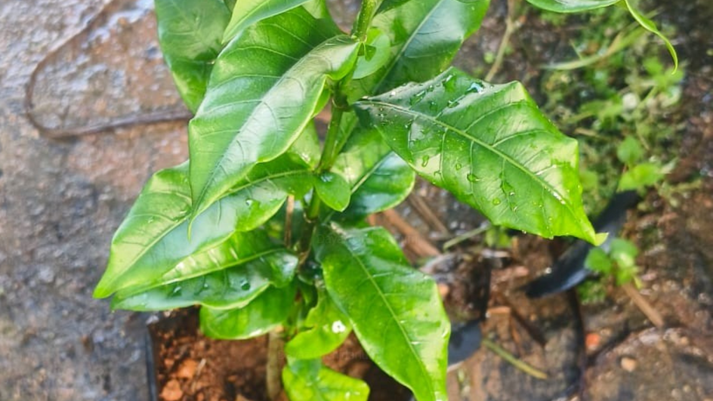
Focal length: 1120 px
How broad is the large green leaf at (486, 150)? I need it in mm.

49 mm

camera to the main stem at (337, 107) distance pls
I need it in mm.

487 mm

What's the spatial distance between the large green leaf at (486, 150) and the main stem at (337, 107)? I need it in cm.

8.0 cm

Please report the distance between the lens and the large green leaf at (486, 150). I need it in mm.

433 mm

